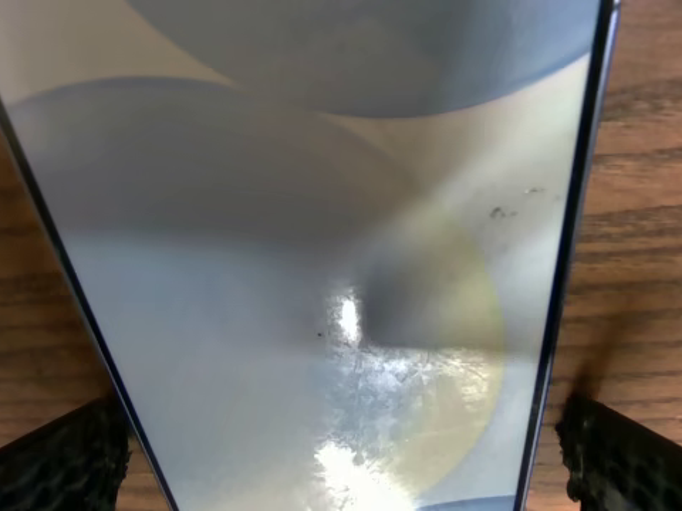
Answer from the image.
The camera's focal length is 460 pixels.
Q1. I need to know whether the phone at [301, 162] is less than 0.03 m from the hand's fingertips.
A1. No.

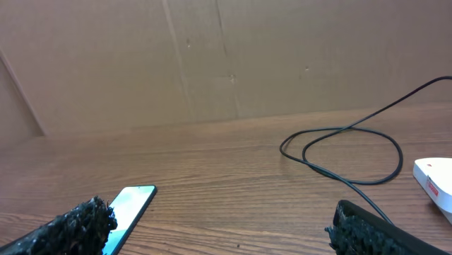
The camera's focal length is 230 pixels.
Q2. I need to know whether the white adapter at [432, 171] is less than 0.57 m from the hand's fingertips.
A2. Yes.

